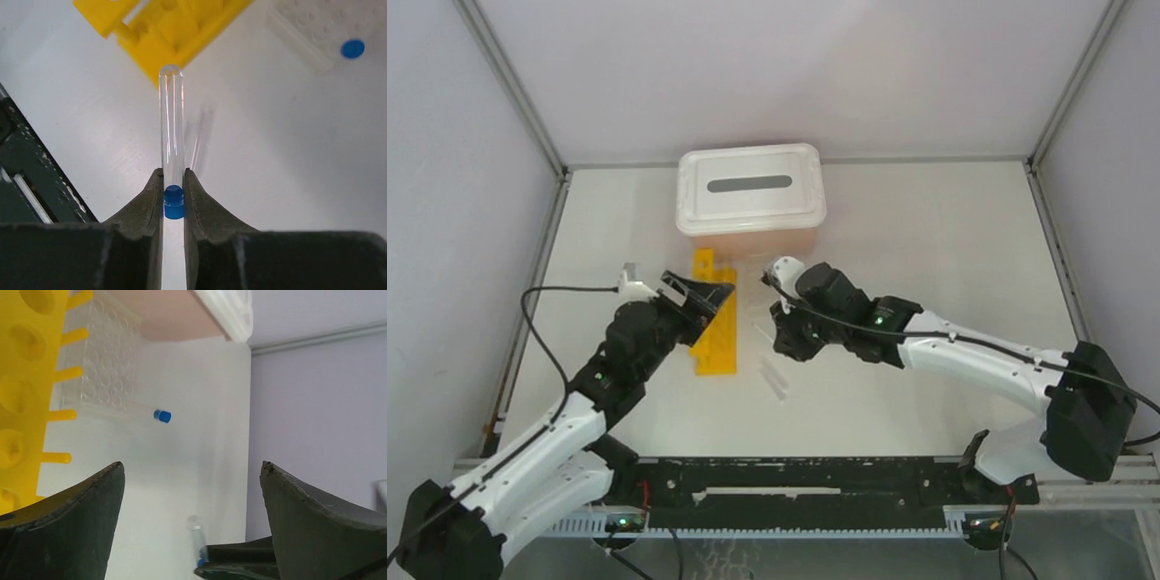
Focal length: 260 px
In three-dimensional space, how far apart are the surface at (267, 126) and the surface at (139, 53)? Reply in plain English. Roughly 15.4 cm in a straight line.
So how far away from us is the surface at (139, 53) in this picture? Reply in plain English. It's roughly 27.4 cm from the lens.
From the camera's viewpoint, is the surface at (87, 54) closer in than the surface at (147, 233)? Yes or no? No
